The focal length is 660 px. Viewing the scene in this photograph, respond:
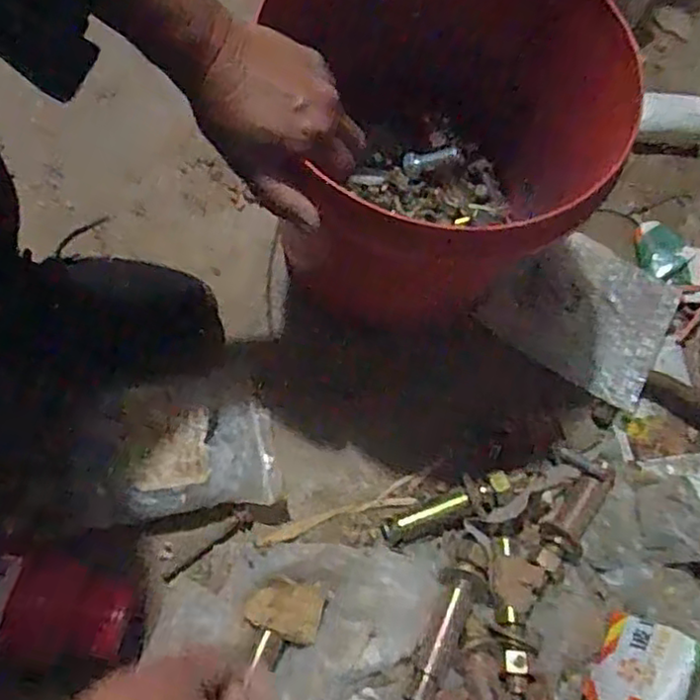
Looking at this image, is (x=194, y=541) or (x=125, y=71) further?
(x=125, y=71)

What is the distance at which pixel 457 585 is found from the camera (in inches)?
20.35

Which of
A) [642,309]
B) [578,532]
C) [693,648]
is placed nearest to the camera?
[693,648]

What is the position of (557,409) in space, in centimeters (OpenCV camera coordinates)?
(17.4, 4.9, 57.3)

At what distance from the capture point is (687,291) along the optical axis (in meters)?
0.609

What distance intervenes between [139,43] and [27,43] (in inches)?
2.08

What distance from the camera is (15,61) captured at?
1.020 feet

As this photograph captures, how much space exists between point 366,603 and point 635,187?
17.82 inches

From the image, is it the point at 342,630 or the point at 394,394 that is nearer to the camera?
the point at 342,630

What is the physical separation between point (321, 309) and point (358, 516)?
0.178m

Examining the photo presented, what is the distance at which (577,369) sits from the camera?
58.0 centimetres

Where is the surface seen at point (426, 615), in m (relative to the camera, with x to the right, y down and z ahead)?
(0.056, 0.192, 0.513)

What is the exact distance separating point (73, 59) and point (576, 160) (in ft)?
1.354

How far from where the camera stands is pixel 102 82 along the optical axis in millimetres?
640

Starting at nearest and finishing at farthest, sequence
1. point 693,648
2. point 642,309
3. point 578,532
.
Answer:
point 693,648 < point 578,532 < point 642,309

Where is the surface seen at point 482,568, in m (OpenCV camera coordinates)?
(0.099, 0.161, 0.520)

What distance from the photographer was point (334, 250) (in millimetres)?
596

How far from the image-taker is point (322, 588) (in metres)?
0.526

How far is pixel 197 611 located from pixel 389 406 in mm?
214

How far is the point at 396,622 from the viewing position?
0.513 metres

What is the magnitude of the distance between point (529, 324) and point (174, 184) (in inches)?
13.93

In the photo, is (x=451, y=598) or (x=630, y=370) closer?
(x=451, y=598)

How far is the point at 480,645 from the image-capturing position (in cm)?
50.2
